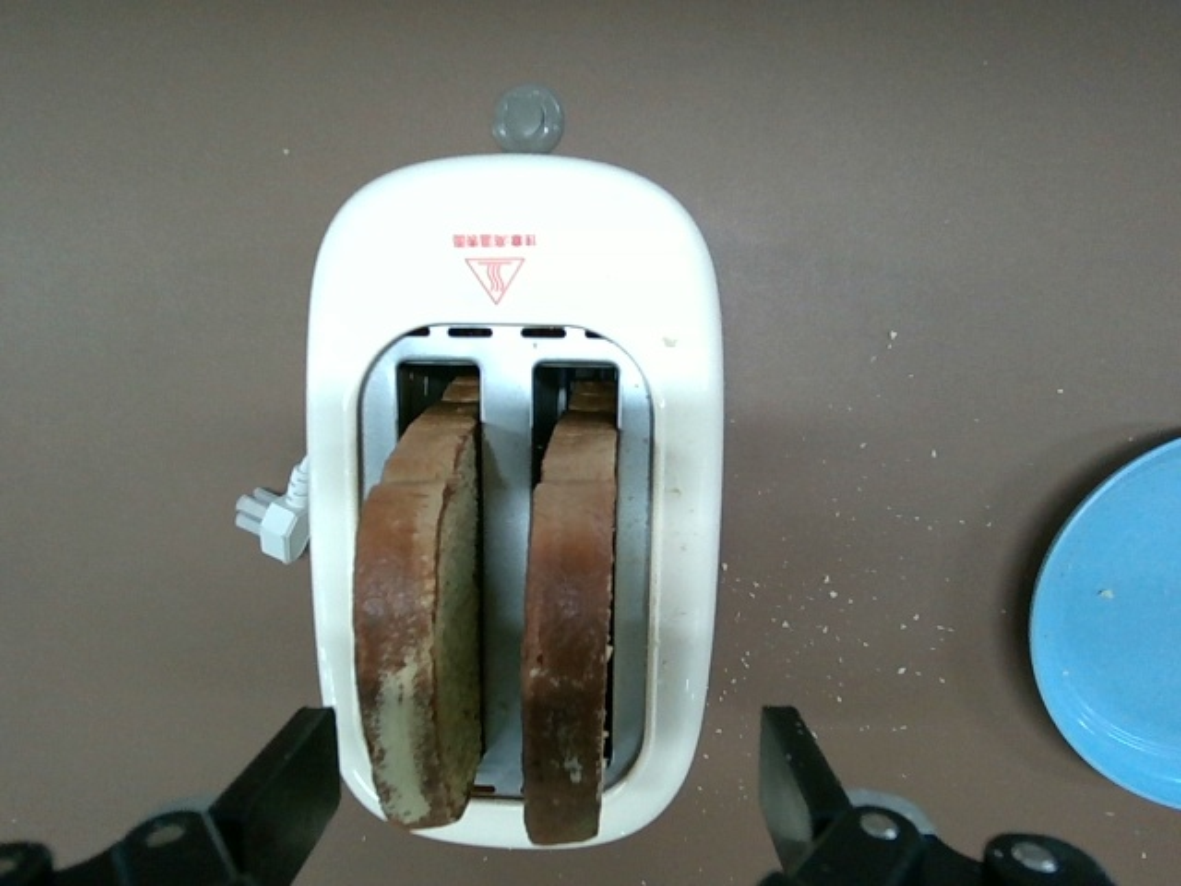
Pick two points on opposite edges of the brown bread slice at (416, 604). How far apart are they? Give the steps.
Physical size ~ 10.3 cm
Edge pixels: (415, 420), (418, 828)
Apparent size = sqrt((418 - 415)**2 + (828 - 420)**2) = 408 px
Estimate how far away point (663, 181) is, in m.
0.353
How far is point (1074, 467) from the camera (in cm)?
36.1
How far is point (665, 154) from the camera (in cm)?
35.1
